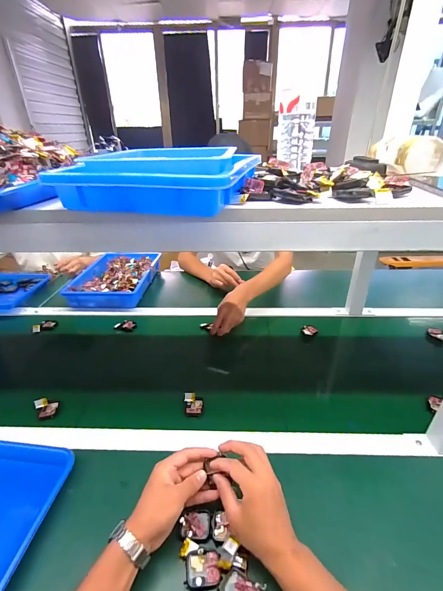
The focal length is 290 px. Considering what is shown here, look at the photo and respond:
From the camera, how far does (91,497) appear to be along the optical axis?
0.461 metres

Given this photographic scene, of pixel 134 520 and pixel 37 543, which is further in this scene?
pixel 37 543

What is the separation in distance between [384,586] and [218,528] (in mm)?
239

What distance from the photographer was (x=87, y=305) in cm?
91.2

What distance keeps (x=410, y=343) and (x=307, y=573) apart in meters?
0.678

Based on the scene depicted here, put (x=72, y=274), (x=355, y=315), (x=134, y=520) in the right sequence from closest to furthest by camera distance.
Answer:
(x=134, y=520)
(x=355, y=315)
(x=72, y=274)

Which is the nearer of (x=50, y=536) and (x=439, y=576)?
(x=439, y=576)

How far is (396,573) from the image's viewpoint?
0.403 m

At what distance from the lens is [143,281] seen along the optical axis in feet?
3.144

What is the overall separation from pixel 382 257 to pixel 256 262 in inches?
71.46

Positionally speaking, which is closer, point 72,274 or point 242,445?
point 242,445

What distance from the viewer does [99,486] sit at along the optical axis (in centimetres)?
47.2

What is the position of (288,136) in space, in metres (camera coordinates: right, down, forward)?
(0.130, -0.309, 0.567)

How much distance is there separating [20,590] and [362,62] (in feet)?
9.630

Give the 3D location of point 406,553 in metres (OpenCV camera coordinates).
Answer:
(0.258, 0.360, 0.407)

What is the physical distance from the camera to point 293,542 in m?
0.351

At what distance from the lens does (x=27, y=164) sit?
0.387 metres

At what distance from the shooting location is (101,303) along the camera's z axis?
3.007ft

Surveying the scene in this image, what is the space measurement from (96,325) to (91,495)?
0.467 metres

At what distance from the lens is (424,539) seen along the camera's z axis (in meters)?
0.409

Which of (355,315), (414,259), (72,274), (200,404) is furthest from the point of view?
(414,259)

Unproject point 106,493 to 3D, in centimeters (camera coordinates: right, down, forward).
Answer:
(-18.5, 31.8, 46.9)

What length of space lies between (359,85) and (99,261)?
225.0 cm
